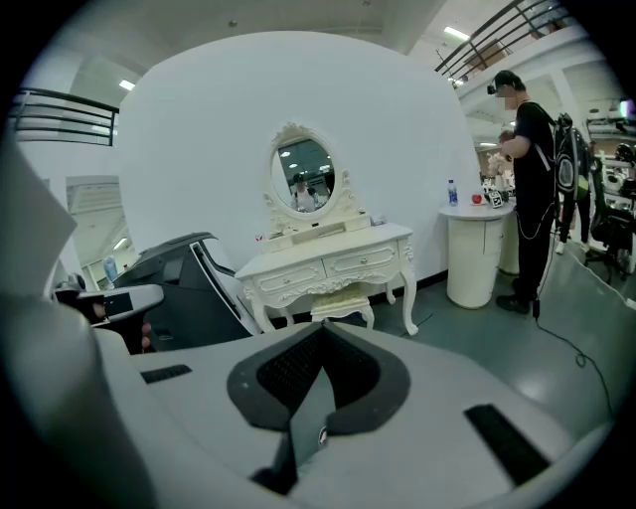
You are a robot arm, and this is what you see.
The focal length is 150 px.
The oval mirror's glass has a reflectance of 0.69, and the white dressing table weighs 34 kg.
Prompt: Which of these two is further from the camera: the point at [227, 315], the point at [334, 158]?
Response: point at [334, 158]

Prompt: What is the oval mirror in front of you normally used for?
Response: Looking at one's reflection

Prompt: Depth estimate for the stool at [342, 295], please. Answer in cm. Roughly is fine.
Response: 89

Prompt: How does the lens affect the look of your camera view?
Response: Wide fisheye distortion with dark corners

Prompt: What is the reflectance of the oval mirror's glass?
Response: 0.69

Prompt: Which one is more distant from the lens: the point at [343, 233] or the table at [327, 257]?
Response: point at [343, 233]

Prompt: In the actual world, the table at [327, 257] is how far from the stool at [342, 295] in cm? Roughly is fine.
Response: 30

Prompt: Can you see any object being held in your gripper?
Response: No, I can't see any object held in my gripper.

